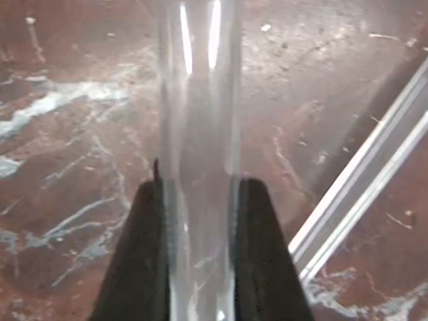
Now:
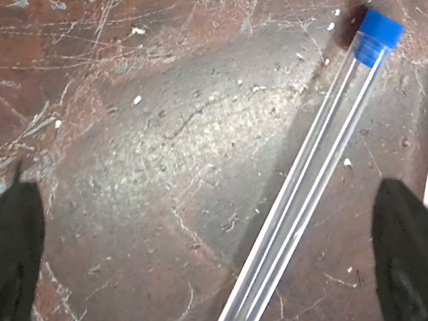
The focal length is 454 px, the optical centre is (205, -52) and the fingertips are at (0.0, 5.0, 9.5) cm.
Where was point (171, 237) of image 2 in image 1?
[267, 162]
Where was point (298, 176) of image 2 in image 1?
[388, 123]
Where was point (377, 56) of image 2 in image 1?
out of view
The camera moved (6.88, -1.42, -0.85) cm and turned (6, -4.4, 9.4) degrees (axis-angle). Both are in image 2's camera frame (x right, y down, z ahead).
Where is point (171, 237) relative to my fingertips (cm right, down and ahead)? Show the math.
Match in image 1: (267, 162)
Lens distortion: small
Corrected for the turn = (267, 162) rotated by (-6, 4.4, -9.4) degrees = (348, 210)
Parallax in x = 348 - 171 = 177 px
Pixels from centre = 348 - 205 = 143 px
Depth = (focal length * move right - pixels from centre * move ahead) / parallax = (454 * 6.88 - 143 * (-0.85)) / 177 = (3123.52 - (-121.55)) / 177 = 3245.07 / 177 = 18.3 cm
Right of the camera: about -1.3 cm
Down from the camera: about 10.9 cm
From the fingertips = (right, down, depth) - fingertips = (-1.3, 10.9, 18.3) - (0.0, 5.0, 9.5) = (-1.3, 5.9, 8.8) cm
If I closed now, would that point be between the fingertips? no
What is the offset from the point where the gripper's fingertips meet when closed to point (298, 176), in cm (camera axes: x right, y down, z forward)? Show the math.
Match in image 1: (388, 123)
Lens distortion: small
Corrected for the turn = (388, 123) rotated by (-6, 4.4, -9.4) degrees = (472, 149)
Parallax in x = 472 - 298 = 174 px
Pixels from centre = 472 - 205 = 267 px
Depth = (focal length * move right - pixels from centre * move ahead) / parallax = (454 * 6.88 - 267 * (-0.85)) / 174 = (3123.52 - (-226.95)) / 174 = 3350.47 / 174 = 19.3 cm
Right of the camera: about 4.0 cm
Down from the camera: about 9.0 cm
From the fingertips = (right, down, depth) - fingertips = (4.0, 9.0, 19.3) - (0.0, 5.0, 9.5) = (4.0, 4.0, 9.8) cm
If I closed now, would that point be between the fingertips? no
